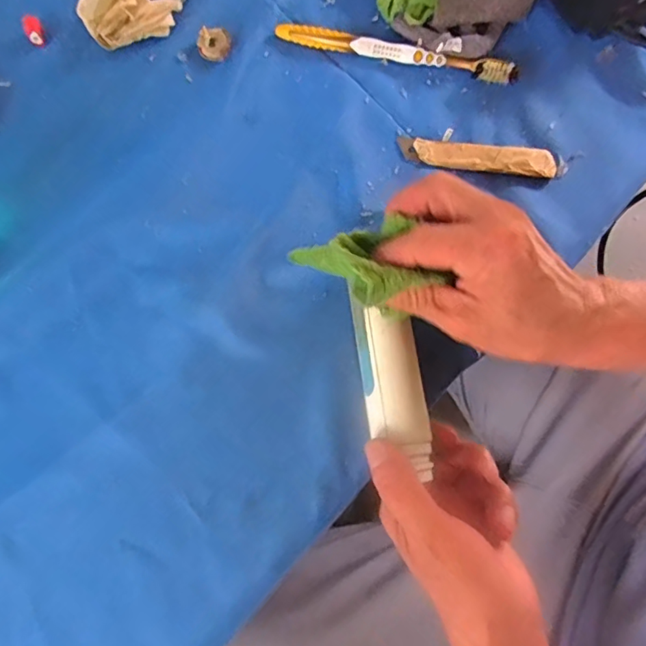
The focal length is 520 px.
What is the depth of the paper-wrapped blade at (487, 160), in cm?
36.7
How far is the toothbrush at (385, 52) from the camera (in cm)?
39.4
